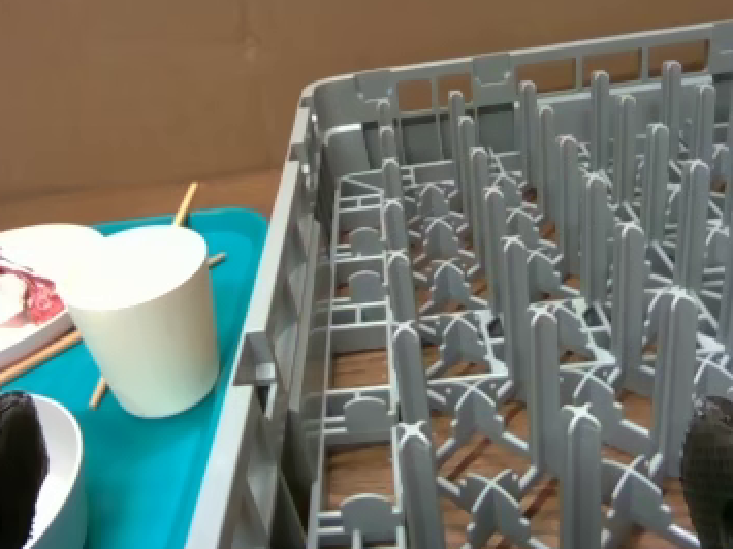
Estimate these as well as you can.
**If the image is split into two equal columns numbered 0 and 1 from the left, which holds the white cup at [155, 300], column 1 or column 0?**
column 0

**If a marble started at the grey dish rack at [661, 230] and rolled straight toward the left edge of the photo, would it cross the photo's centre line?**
yes

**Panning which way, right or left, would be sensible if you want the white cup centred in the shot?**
left

